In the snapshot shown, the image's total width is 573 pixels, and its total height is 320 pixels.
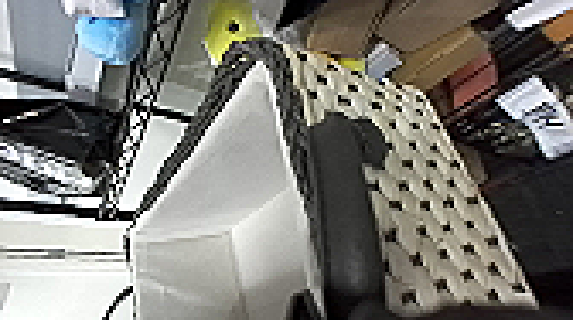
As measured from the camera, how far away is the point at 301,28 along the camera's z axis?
383mm

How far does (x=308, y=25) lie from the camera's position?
38.0cm
